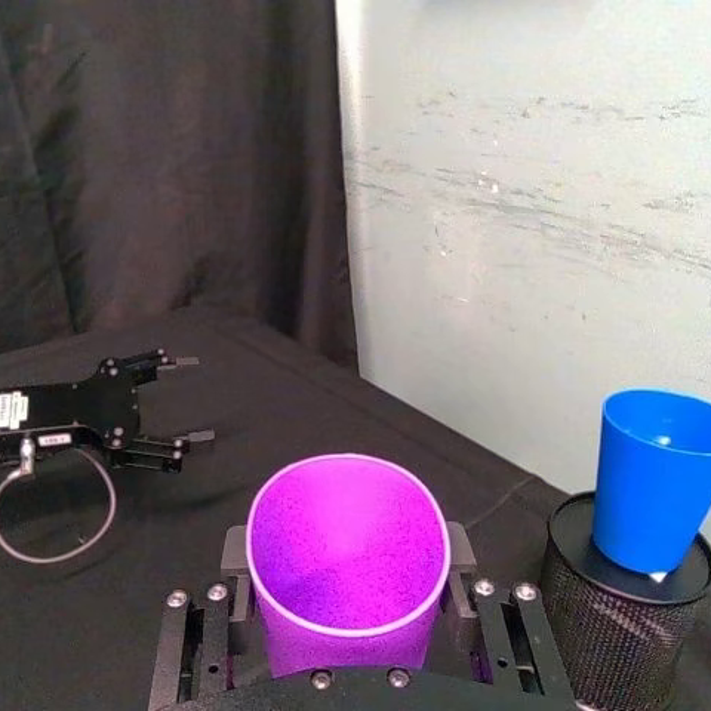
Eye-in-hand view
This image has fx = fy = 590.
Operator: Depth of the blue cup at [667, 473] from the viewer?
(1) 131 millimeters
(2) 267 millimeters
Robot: (2) 267 millimeters
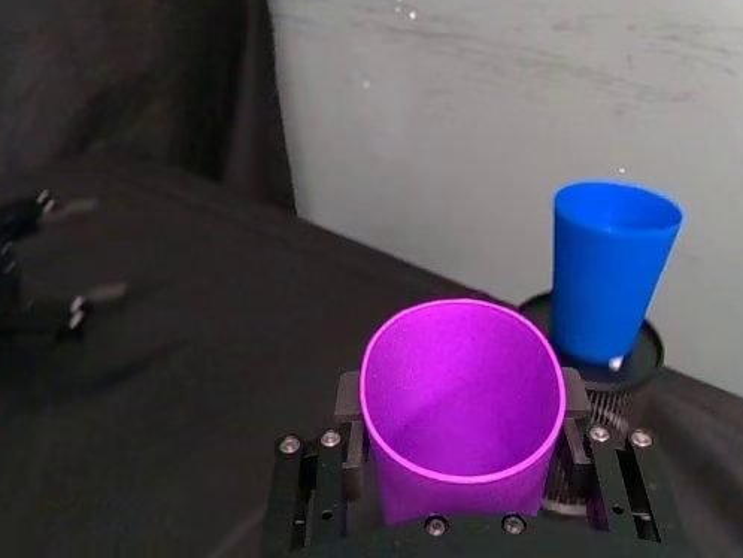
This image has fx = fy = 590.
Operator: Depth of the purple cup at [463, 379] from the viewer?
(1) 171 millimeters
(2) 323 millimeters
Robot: (1) 171 millimeters
